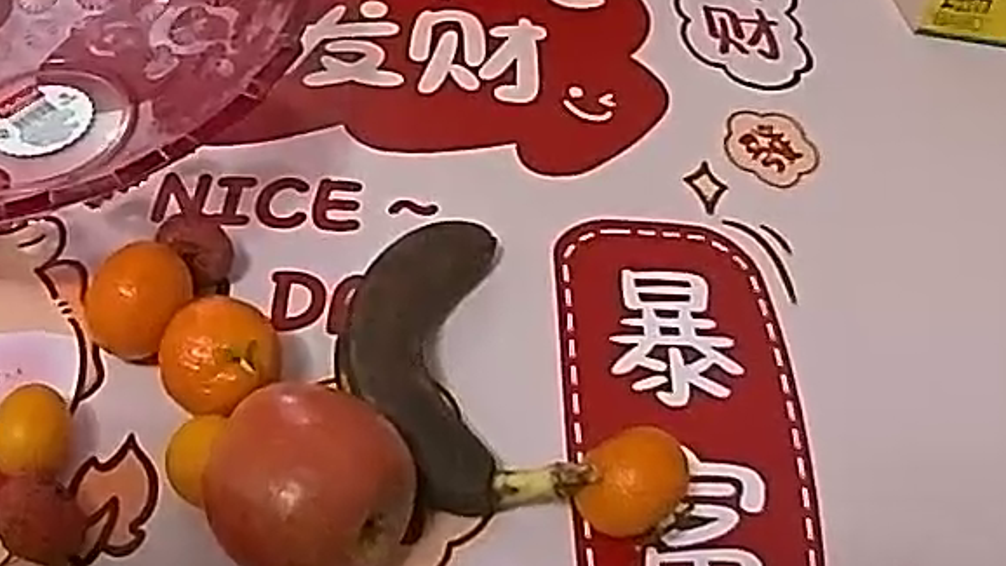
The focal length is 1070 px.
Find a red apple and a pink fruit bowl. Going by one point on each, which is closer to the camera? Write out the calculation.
Red apple: at (307, 478), depth ≈ 30.9 cm
Pink fruit bowl: at (7, 60), depth ≈ 53.1 cm
Depths: 30.9 < 53.1
Answer: red apple
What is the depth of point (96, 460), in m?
0.380
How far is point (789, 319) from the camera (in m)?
0.429
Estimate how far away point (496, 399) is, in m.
0.401
